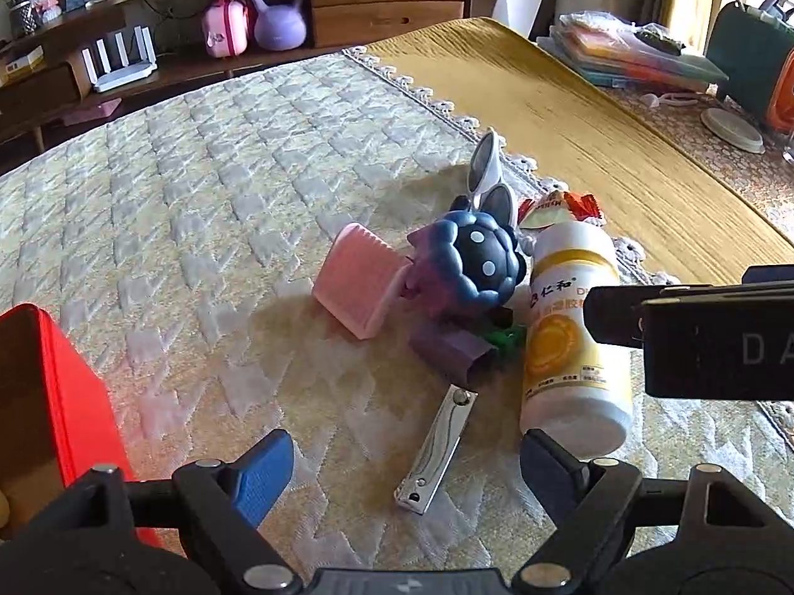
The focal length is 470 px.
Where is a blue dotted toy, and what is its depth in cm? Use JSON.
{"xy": [479, 264], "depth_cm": 20.0}
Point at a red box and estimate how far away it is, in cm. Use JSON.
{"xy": [79, 384], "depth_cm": 16.3}
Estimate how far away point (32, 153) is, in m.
1.270
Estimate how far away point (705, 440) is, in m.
0.189
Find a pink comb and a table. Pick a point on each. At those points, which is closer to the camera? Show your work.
Pink comb: pixel (360, 289), depth ≈ 21.6 cm
Table: pixel (224, 170), depth ≈ 31.7 cm
Depths: 21.6 < 31.7
Answer: pink comb
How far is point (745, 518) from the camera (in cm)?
6.5
